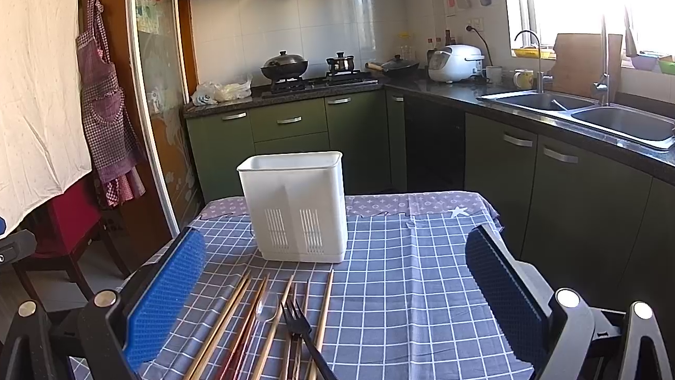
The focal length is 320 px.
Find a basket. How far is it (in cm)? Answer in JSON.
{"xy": [295, 195], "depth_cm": 42.6}
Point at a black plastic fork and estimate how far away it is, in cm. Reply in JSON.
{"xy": [297, 324], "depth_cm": 33.1}
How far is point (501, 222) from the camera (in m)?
1.017
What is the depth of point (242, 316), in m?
0.356
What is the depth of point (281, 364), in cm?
27.9
